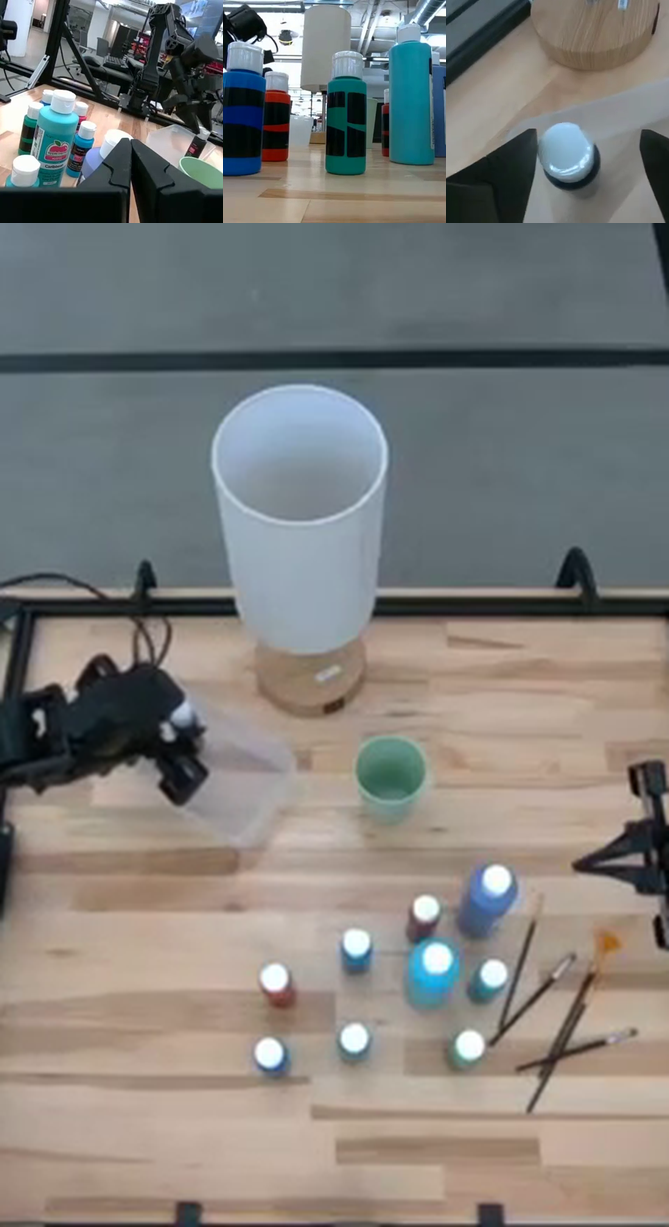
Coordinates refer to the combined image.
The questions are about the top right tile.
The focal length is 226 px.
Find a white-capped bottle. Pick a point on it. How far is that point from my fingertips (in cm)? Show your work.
Where the fingertips would meet: pixel (595, 139), depth ~ 11.0 cm
White-capped bottle: pixel (567, 155), depth ~ 10.6 cm
Ahead = object depth - fingertip depth = 10.6 - 11.0 = -0.4 cm
Right of the fingertips ~ -1.3 cm
Down from the fingertips ~ 0.7 cm
Straight-line distance = sqrt(ahead**2 + right**2 + down**2) = sqrt((-0.4)**2 + (-1.3)**2 + 0.7**2) = 1.5 cm
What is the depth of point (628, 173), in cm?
19.4
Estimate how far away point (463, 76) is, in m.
0.269
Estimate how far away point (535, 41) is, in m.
0.278
